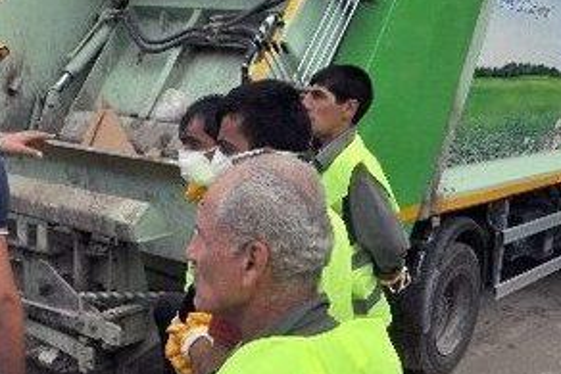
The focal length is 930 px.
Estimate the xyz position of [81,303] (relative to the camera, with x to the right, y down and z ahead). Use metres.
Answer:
(-0.76, 0.45, 3.51)

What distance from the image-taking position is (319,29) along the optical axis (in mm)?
3852

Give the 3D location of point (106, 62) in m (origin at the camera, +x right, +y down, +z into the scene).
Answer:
(-0.89, -0.63, 4.75)

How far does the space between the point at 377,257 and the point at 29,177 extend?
1.64m

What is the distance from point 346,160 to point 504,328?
293cm

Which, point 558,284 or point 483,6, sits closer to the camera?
point 483,6

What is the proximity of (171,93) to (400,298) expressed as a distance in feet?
4.77

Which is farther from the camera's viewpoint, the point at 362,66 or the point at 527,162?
the point at 527,162

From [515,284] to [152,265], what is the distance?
2432mm

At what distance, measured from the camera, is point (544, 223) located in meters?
5.49

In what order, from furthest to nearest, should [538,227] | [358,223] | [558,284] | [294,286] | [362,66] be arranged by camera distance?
[558,284] → [538,227] → [362,66] → [358,223] → [294,286]

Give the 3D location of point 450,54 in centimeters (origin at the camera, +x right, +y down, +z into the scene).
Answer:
(76, -59, 426)

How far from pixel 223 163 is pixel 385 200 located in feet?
2.05

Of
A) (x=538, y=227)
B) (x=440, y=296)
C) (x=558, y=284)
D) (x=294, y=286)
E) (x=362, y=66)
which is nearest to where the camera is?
(x=294, y=286)

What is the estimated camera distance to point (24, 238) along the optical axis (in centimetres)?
378

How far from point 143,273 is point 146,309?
6.6 inches

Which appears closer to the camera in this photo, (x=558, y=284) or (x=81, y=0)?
(x=81, y=0)

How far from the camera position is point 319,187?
158 centimetres

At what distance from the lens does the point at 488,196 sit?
189 inches

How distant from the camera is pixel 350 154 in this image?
10.6 ft

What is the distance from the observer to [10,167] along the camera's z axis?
4.05 meters

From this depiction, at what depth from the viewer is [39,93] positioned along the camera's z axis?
4.64m

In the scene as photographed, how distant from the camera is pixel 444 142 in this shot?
431 cm
